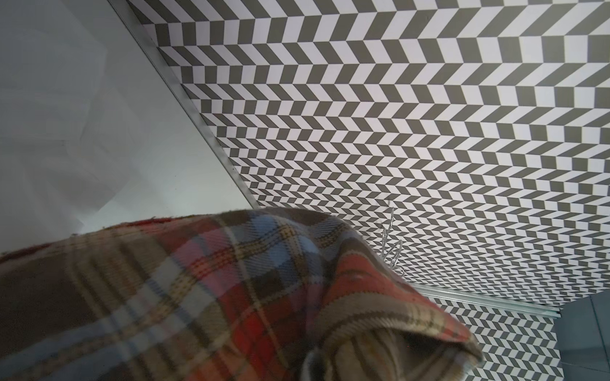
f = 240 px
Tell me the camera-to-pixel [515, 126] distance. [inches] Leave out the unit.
12.6
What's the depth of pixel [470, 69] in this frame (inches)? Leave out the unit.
11.0
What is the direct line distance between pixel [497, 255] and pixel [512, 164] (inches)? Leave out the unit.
13.6
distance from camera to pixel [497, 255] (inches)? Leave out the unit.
23.7
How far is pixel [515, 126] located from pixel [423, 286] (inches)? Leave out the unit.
28.3
